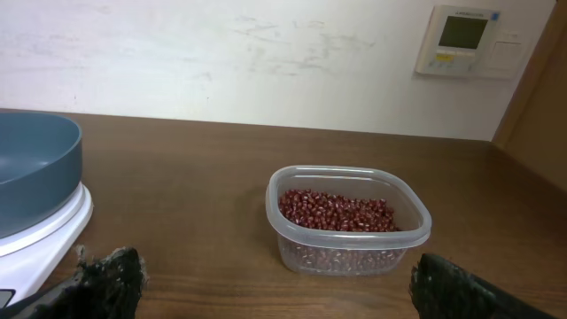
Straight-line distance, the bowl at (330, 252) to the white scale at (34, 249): 0.27 m.
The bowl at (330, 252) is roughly 0.15 m across.
